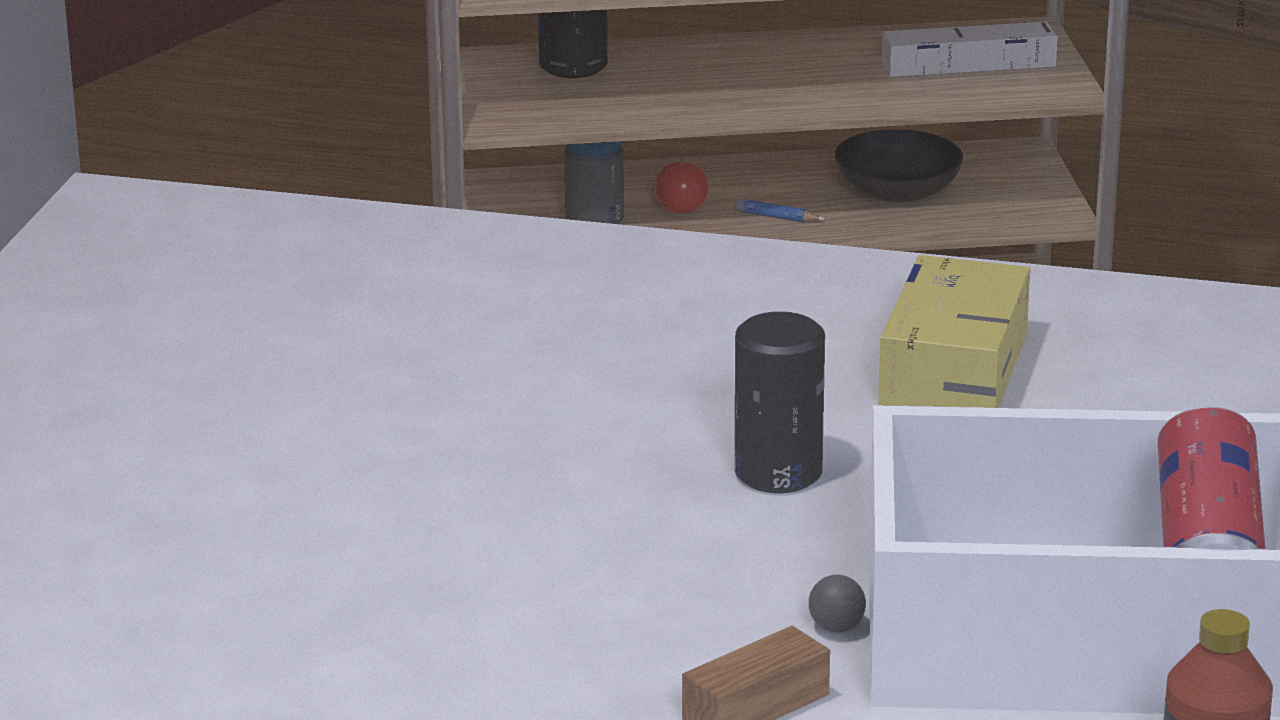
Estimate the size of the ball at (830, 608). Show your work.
Physical size: about 3.9 cm
Edge pixels: (816, 623), (857, 583)
Apparent size = sqrt((857 - 816)^2 + (623 - 583)^2) = 57 px
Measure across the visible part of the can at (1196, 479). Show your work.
Physical size: about 6.4 cm
Edge pixels: (1160, 482), (1258, 476)
Apparent size = sqrt((1258 - 1160)^2 + (482 - 476)^2) = 98 px
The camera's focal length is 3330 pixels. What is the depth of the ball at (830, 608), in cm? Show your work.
Depth = focal length * physical size / apparent size = 3330 * 3.9 / 57 = 227.8 cm
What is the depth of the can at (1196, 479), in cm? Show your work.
Depth = focal length * physical size / apparent size = 3330 * 6.4 / 98 = 217.5 cm
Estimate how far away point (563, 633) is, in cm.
229.7
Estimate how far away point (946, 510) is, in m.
2.356
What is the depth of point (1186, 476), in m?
2.197
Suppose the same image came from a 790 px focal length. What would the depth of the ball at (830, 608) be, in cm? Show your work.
Depth = focal length * physical size / apparent size = 790 * 3.9 / 57 = 54.1 cm
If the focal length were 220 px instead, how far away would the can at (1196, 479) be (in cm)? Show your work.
Depth = focal length * physical size / apparent size = 220 * 6.4 / 98 = 14.4 cm
